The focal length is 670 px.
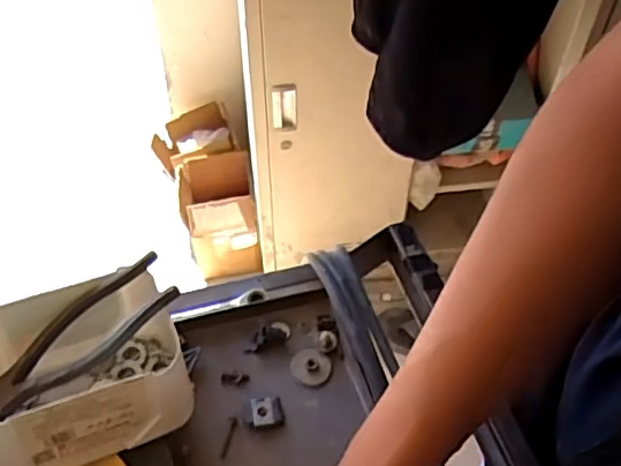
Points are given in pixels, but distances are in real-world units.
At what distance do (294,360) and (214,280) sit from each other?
3.962 ft

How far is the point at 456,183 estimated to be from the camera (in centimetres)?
151.4

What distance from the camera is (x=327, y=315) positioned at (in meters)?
0.55

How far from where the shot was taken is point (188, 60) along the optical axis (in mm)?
1674

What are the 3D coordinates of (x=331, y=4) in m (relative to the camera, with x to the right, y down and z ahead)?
(0.033, -0.364, 1.069)

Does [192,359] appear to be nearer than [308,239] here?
Yes

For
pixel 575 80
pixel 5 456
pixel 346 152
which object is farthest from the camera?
pixel 346 152

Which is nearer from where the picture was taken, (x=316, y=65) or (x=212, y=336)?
(x=212, y=336)

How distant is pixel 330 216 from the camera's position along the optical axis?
59.04 inches

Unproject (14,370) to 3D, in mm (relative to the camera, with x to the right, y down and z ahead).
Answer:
(-193, 90, 428)

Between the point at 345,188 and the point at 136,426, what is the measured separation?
3.443ft

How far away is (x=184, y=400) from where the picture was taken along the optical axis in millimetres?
443

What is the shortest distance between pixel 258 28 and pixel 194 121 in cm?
70.2

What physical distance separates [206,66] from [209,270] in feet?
1.70

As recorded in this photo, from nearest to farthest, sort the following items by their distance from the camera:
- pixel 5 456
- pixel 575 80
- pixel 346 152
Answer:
pixel 575 80, pixel 5 456, pixel 346 152

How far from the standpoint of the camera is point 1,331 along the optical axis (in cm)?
42.8

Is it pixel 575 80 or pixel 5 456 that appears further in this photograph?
pixel 5 456

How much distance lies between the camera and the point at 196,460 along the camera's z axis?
0.47 m

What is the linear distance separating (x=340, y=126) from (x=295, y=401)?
84.5 centimetres

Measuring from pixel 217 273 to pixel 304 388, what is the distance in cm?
117.6

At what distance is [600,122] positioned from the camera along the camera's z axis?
0.31 metres

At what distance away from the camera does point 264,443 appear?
482 mm

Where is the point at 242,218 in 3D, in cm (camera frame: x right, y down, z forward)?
(-16.1, -3.4, 157.7)
